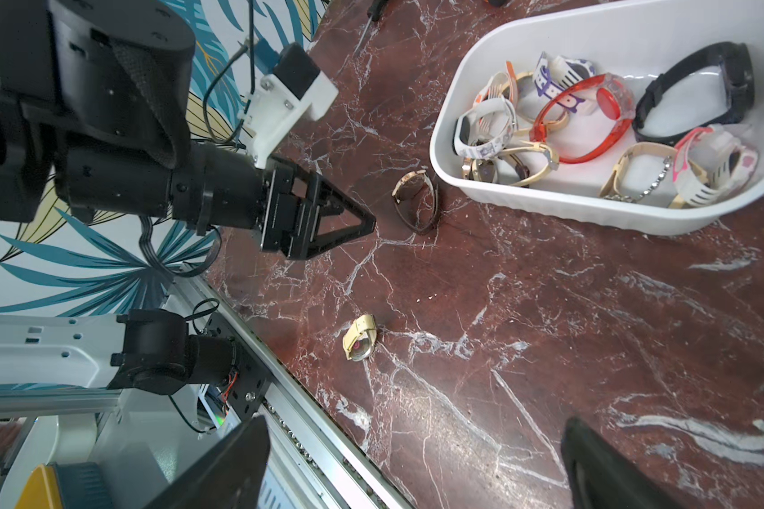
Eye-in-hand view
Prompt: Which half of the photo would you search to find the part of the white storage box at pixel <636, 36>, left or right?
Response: right

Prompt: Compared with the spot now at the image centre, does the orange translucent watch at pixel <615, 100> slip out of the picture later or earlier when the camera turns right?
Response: later

